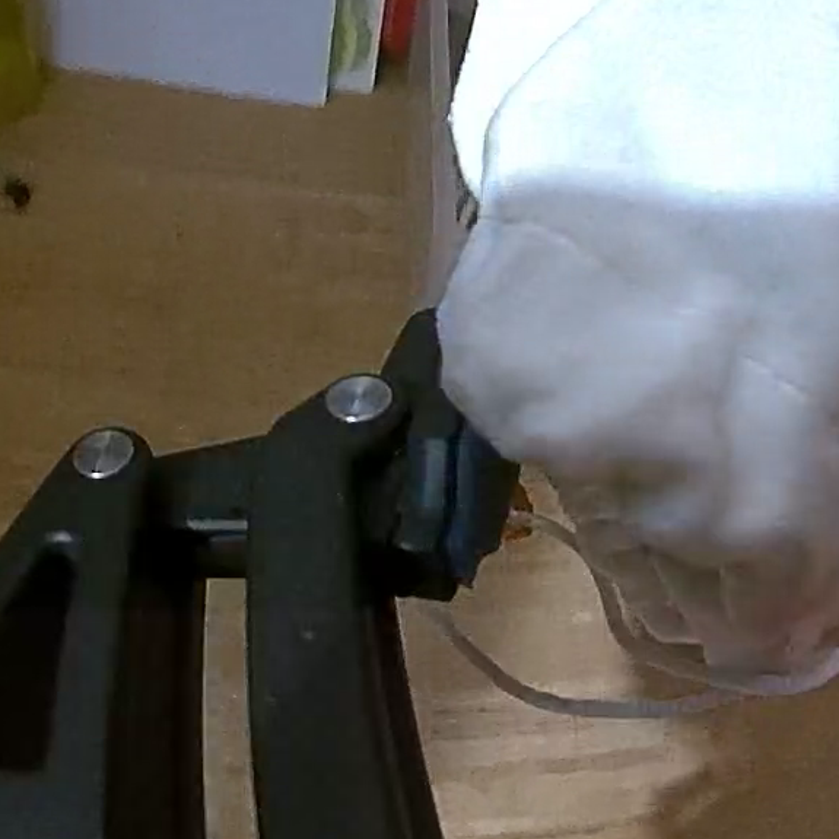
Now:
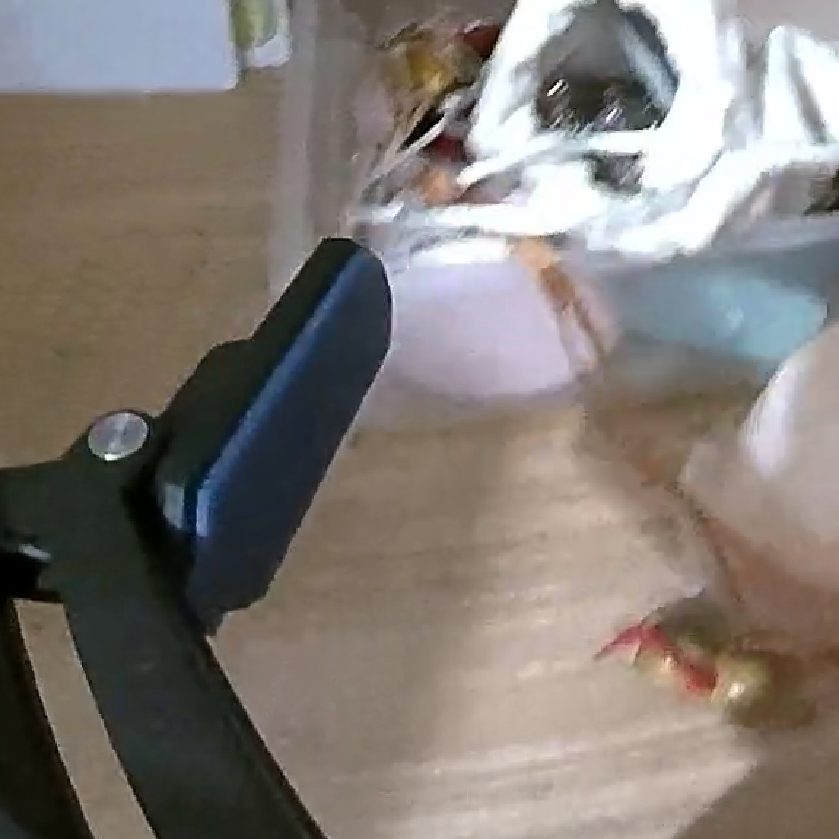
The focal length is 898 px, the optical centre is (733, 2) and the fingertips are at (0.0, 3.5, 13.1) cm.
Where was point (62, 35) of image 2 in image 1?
[166, 28]
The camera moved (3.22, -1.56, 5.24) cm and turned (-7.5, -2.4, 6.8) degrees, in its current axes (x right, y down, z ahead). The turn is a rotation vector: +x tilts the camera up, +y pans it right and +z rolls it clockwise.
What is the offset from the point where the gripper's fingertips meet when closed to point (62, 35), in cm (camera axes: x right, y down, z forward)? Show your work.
In image 1: (166, 28)
Lens distortion: too large to triangulate
Estimated depth ≈ 24.8 cm
Right of the camera ≈ -23.3 cm
Down from the camera ≈ 1.2 cm
Offset = (right, down, depth) - fingertips = (-23.3, 1.2, 24.8) - (0.0, 3.5, 13.1) = (-23.3, -2.3, 11.7) cm
Between the fingers? no
